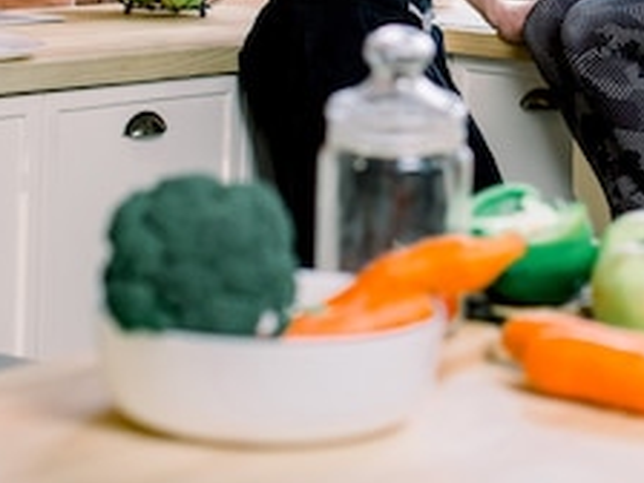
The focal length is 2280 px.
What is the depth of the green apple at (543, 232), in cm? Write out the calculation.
Edges: (469, 230), (594, 230)
True span ≈ 10.5 cm
Span in pixels = 594 - 469 = 125 px
Distance from the camera = focal length × true span / span in pixels = 2280 × 10.5 / 125 = 191.5 cm
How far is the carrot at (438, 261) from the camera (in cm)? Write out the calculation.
Edges: (352, 286), (525, 243)
True span ≈ 12.9 cm
Span in pixels = √((525 - 352)² + (286 - 243)²) = 178 px
Distance from the camera = focal length × true span / span in pixels = 2280 × 12.9 / 178 = 165.2 cm
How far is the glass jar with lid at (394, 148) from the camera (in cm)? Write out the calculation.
Edges: (390, 24), (380, 256)
True span ≈ 17.6 cm
Span in pixels = √((390 - 380)² + (256 - 24)²) = 232 px
Distance from the camera = focal length × true span / span in pixels = 2280 × 17.6 / 232 = 173.0 cm
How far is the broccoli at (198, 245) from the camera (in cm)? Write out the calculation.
Edges: (104, 264), (296, 264)
True span ≈ 13.0 cm
Span in pixels = 296 - 104 = 192 px
Distance from the camera = focal length × true span / span in pixels = 2280 × 13.0 / 192 = 154.4 cm
